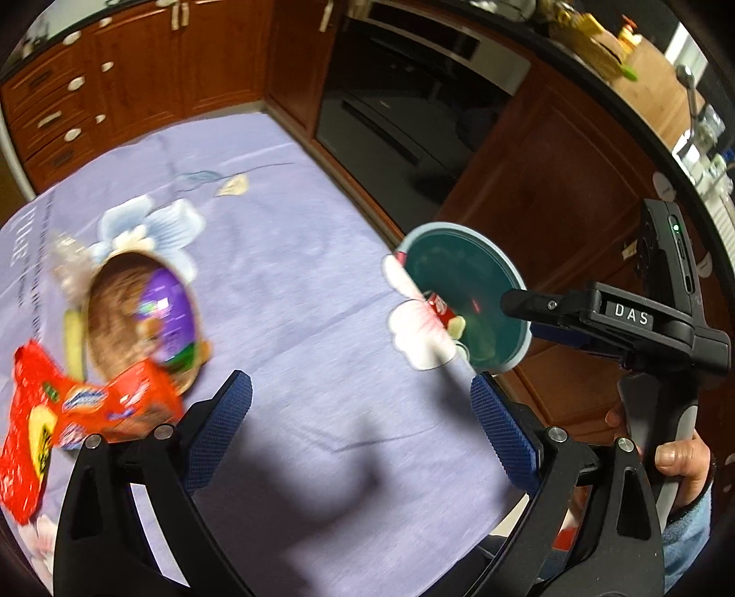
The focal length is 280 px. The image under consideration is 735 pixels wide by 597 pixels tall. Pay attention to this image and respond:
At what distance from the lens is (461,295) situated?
0.516 m

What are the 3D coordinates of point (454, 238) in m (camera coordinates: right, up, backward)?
(0.152, 0.096, -0.428)

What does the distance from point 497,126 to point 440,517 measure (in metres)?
0.613

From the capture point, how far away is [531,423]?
0.071 metres

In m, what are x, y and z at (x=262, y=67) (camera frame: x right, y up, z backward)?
(-0.458, 1.091, -0.938)

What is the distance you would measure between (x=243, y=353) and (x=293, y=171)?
0.222 metres

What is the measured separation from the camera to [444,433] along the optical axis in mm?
210

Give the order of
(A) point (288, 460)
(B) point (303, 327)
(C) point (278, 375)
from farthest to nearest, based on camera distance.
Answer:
(B) point (303, 327), (C) point (278, 375), (A) point (288, 460)

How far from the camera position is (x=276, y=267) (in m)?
0.244

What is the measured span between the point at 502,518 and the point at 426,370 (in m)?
0.174

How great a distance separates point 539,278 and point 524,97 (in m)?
0.376

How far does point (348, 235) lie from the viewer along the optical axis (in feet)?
0.919

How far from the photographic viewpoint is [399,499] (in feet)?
0.581

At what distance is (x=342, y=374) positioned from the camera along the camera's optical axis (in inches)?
8.44

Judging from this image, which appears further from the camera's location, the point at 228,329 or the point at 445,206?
the point at 445,206

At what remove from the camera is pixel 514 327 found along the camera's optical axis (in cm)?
39.9

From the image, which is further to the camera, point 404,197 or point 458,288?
point 404,197

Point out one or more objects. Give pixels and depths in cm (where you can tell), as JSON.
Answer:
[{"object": "red bag", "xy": [28, 436]}, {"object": "dark oven", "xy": [414, 115], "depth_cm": 58.0}, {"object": "bin", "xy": [441, 225], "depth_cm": 40.7}, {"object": "purple packet", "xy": [168, 299], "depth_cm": 14.4}, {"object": "orange snack bag", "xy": [120, 404]}, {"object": "woven basket", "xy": [115, 312]}]
